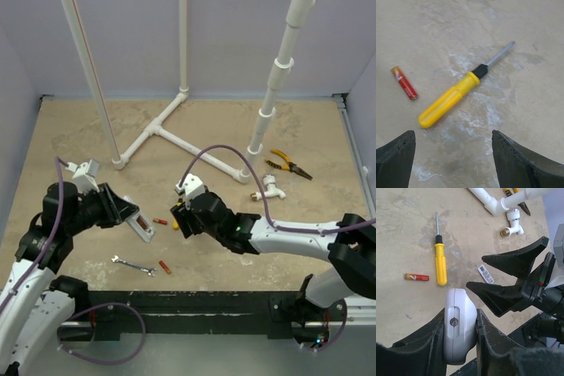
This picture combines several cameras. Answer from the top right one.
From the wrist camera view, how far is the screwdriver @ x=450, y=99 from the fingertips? 6.7 cm from the fingertips.
